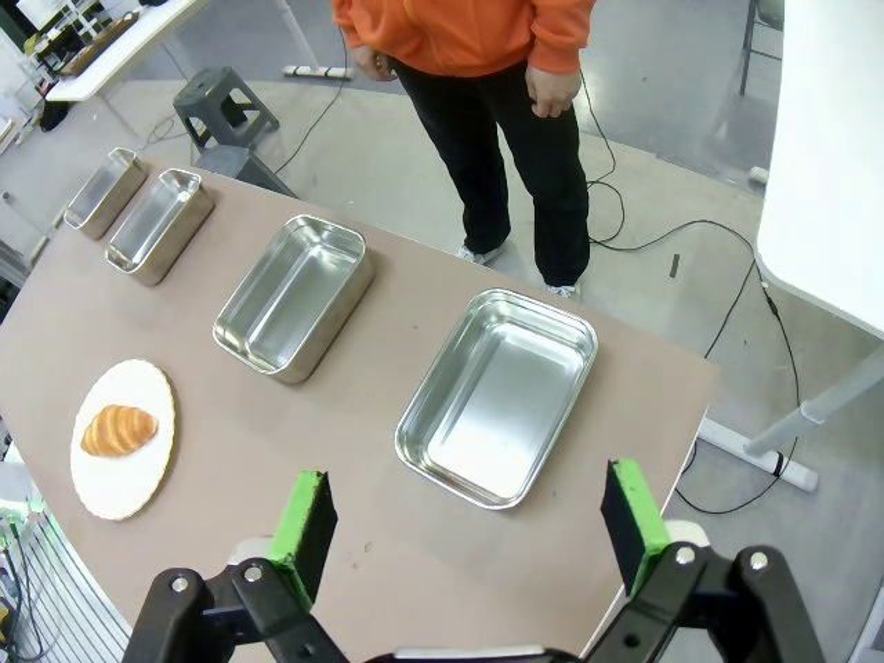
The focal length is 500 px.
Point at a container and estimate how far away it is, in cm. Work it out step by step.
Position in the image: (479, 427)
Endpoints: (447, 488), (545, 306)
Size in pixels = √((545 − 447)² + (488 − 306)²) = 207 px
Actual size ≈ 18.8 cm
Distance = focal length × actual size ÷ size in pixels = 500 × 18.8 ÷ 207 = 45.4 cm
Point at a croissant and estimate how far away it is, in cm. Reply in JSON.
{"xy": [120, 428], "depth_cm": 52.6}
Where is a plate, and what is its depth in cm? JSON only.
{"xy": [115, 486], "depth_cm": 52.9}
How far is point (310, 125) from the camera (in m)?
2.170
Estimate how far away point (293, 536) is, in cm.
10.4
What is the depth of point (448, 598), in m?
0.406
